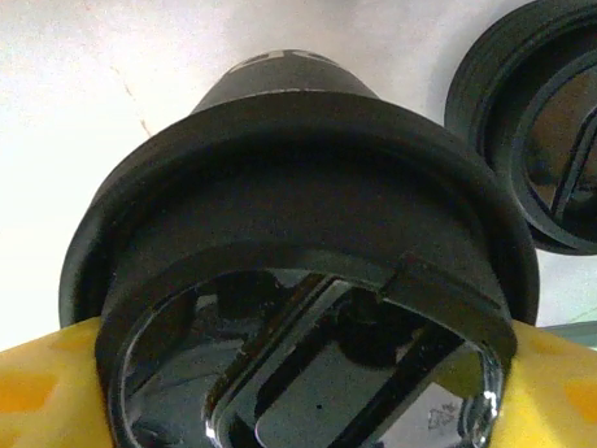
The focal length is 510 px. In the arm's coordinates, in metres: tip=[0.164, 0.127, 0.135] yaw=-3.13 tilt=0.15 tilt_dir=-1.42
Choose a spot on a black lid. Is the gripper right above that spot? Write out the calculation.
Black lid: pixel (584, 95)
Where the gripper would land: (308, 348)
Error right in the image ≈ 0.082 m
Error up in the image ≈ 0.033 m
Image right, in the arm's axes = (cos(yaw), sin(yaw)) = (cos(-3.13), sin(-3.13)) = (-1.000, -0.012)
Image up, in the arm's axes = (-sin(yaw), cos(yaw)) = (0.012, -1.000)
Move = error right × image right + error up × image up = 0.082 × (-1.000, -0.012) + 0.033 × (0.012, -1.000) = (-0.082, -0.034) m
Target = tip + move = (0.164, 0.127) + (-0.082, -0.034) = (0.082, 0.093) m
Length of the move = √((-0.082)² + (-0.034)²) = 0.089 m
Lined up (within 0.02 m)? 0.089 ≥ 0.02, so no
